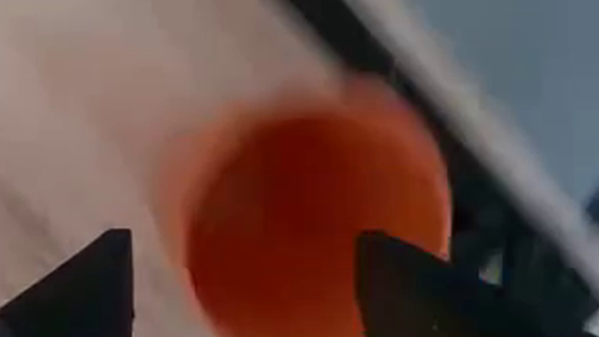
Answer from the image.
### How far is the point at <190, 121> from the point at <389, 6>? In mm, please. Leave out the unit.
99

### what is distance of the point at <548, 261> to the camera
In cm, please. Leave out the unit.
31.8

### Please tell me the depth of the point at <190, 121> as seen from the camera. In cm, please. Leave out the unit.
25.1

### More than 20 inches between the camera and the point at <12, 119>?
Nope

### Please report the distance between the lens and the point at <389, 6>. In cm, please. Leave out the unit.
28.0

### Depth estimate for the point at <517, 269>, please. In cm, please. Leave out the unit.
31.1

